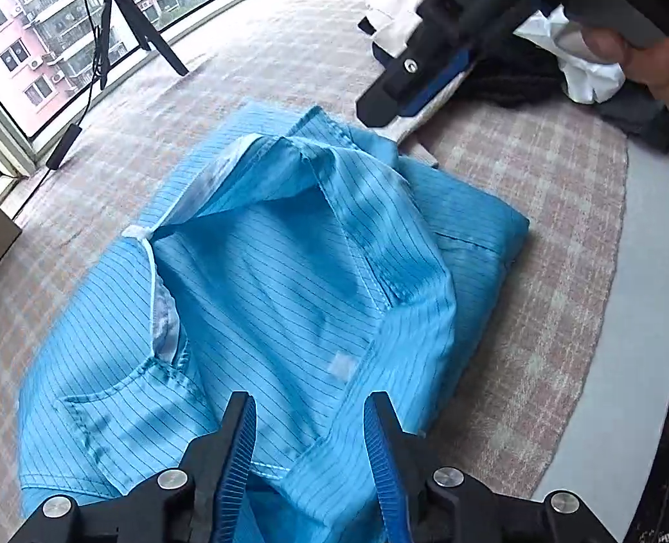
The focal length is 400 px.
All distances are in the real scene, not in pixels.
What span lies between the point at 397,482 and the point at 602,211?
310 mm

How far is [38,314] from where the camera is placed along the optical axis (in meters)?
0.314

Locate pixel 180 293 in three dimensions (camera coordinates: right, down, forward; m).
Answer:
(-0.098, 0.013, 0.238)

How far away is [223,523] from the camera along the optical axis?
6.4cm

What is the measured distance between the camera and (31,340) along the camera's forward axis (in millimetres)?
299

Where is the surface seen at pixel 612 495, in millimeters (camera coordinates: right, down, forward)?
(179, 135, 173)

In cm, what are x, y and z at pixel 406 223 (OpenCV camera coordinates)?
(4.1, -2.7, 22.1)

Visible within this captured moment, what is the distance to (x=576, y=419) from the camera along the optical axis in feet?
0.669

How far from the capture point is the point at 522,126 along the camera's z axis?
33.6cm

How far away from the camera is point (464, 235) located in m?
0.244

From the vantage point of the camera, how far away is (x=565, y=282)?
0.832 ft

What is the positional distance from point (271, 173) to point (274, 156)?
0.039 ft

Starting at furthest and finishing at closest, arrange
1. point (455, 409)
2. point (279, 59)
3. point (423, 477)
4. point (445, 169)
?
point (279, 59)
point (445, 169)
point (455, 409)
point (423, 477)

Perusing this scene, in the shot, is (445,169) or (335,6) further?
(335,6)

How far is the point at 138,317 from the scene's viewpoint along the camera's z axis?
0.224 m

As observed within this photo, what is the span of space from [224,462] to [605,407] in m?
0.243

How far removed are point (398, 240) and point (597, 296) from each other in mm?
162

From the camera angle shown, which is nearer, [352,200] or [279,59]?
[352,200]

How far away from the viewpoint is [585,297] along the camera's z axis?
245mm

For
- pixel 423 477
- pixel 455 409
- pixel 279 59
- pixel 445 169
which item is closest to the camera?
pixel 423 477

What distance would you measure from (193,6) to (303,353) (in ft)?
2.338

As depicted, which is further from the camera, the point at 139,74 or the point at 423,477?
the point at 139,74

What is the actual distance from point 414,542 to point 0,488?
0.382m
